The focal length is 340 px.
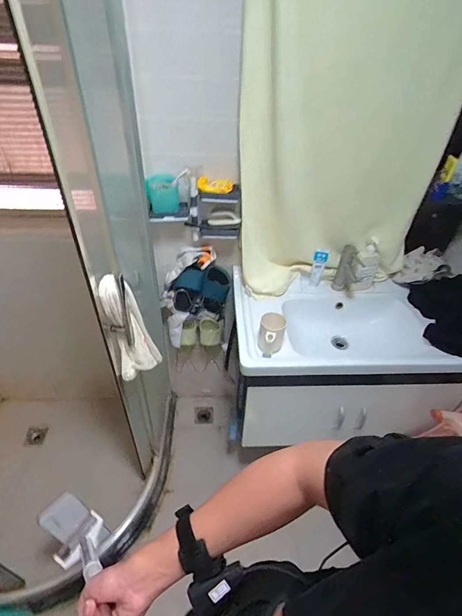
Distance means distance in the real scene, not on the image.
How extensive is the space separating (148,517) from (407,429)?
1070 mm

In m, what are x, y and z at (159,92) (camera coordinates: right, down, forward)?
(-0.210, -0.630, 0.999)

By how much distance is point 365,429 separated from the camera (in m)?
1.22

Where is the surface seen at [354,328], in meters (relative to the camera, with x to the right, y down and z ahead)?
(0.448, 0.074, 1.241)

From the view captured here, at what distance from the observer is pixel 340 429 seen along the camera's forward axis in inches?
48.02

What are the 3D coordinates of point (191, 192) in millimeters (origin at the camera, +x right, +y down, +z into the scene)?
(-127, -369, 1091)

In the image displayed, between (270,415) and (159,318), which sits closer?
(270,415)

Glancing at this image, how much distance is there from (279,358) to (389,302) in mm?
461

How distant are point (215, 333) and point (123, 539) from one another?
88.8 cm

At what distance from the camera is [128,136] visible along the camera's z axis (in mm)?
990

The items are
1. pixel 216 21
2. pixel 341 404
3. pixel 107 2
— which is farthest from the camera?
pixel 341 404

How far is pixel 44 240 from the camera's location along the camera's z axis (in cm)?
140.6

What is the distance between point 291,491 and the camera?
1.281 feet

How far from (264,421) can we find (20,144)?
4.873ft

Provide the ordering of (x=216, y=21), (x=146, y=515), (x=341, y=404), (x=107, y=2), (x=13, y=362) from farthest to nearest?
1. (x=13, y=362)
2. (x=146, y=515)
3. (x=341, y=404)
4. (x=216, y=21)
5. (x=107, y=2)

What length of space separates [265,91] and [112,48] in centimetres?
39.7

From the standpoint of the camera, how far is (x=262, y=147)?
1.02 meters

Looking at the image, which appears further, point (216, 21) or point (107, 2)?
point (216, 21)

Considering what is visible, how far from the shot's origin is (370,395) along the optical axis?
1.12m

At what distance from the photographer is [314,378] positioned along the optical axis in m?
1.04

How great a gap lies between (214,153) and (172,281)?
475mm

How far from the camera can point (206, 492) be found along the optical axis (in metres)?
1.52

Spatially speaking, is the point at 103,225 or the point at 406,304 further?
the point at 406,304
